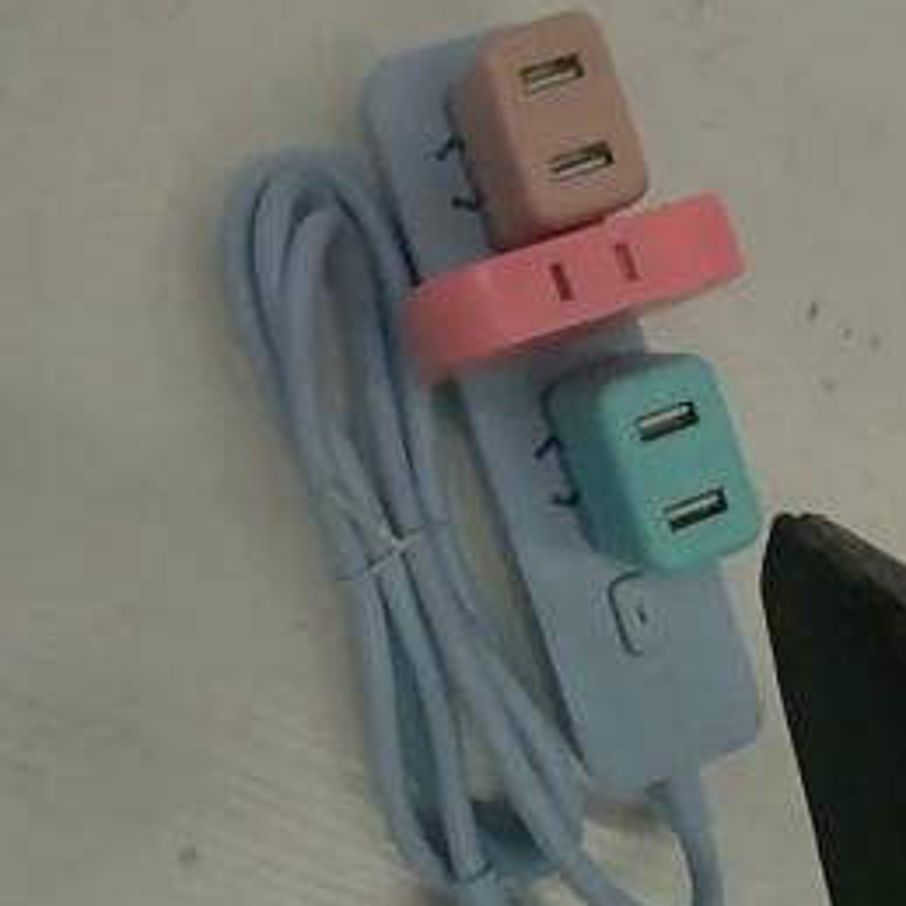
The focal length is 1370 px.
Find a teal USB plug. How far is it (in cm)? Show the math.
Position in the image: (655, 466)
Edges: (620, 359), (686, 565)
Size in the image = √((686 - 620)² + (565 - 359)²) = 216 px
True size ≈ 4.2 cm
Distance from the camera = focal length · true size / size in the image = 1370 · 4.2 / 216 = 26.6 cm
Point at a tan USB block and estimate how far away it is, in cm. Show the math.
Position in the image: (540, 117)
Edges: (512, 31), (577, 226)
Size in the image = √((577 - 512)² + (226 - 31)²) = 206 px
True size ≈ 4.0 cm
Distance from the camera = focal length · true size / size in the image = 1370 · 4.0 / 206 = 26.6 cm
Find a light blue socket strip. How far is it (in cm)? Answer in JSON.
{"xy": [673, 704], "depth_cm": 30.8}
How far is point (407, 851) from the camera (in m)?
0.306
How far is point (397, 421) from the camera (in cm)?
30.6
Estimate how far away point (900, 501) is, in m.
0.346
